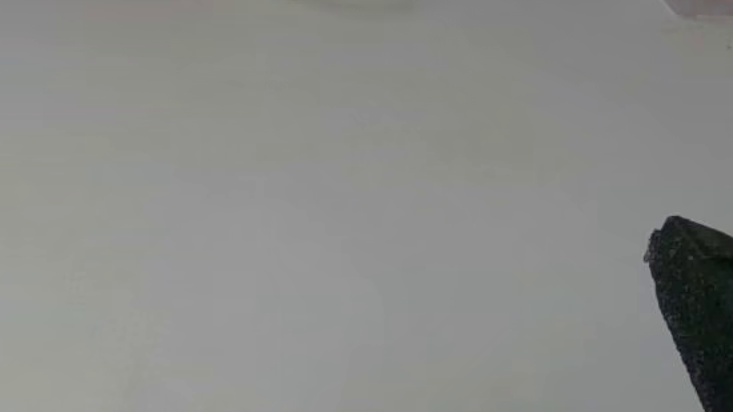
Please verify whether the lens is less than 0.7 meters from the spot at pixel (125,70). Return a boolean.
true
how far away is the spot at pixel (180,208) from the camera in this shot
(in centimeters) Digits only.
32.5
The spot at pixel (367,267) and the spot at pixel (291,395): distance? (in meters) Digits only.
0.065
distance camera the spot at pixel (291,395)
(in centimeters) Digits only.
26.4
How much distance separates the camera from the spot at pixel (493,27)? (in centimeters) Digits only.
45.3
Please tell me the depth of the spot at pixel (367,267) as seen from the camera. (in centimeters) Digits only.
31.1
